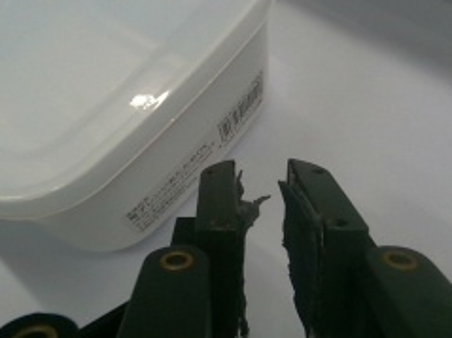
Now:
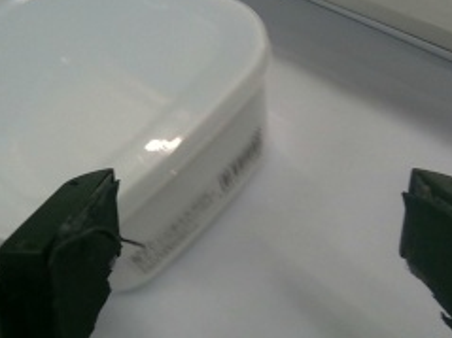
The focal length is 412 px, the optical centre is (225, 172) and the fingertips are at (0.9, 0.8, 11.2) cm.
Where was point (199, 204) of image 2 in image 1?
[198, 156]
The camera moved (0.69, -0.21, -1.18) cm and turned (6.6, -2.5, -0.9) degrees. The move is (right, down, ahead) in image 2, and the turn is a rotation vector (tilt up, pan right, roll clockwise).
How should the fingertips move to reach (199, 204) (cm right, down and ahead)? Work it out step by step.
Same point in image 1: (198, 156)
Lens distortion: small
Corrected for the turn = (198, 156) rotated by (-6.6, 2.5, 0.9) degrees = (216, 203)
Disparity in x = 216 − 199 = 17 px
Pixels from centre = 216 − 225 = -9 px
Depth = (focal length × move right − pixels from centre × move ahead) / disparity = (412 × 0.69 − (-9) × (-1.18)) / 17 = (284.28 − 10.62) / 17 = 273.66 / 17 = 16.1 cm
Right of the camera = (x − centre x) × depth / focal length = (199 − 225) × 16.1 / 412 = -1.0 cm
Down from the camera = (y − centre y) × depth / focal length = (204 − 172) × 16.1 / 412 = 1.3 cm
From the fingertips = (right, down, depth) − fingertips = (-1.0, 1.3, 16.1) − (0.9, 0.8, 11.2) = (-1.9, 0.5, 4.9) cm
Is that point where the fingertips would close? no
